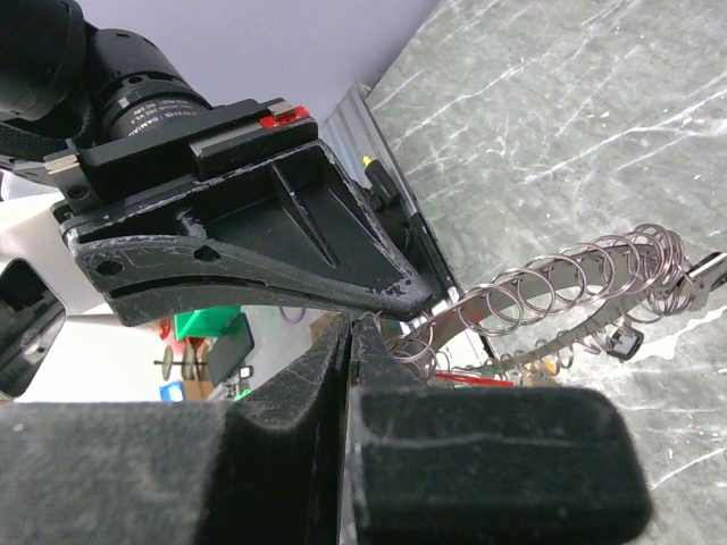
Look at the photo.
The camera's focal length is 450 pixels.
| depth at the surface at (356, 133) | 68 cm |
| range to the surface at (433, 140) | 56 cm |
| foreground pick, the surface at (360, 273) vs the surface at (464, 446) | the surface at (464, 446) |
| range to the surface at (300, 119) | 18 cm |
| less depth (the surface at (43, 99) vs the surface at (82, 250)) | the surface at (82, 250) |
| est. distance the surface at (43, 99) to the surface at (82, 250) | 8 cm |
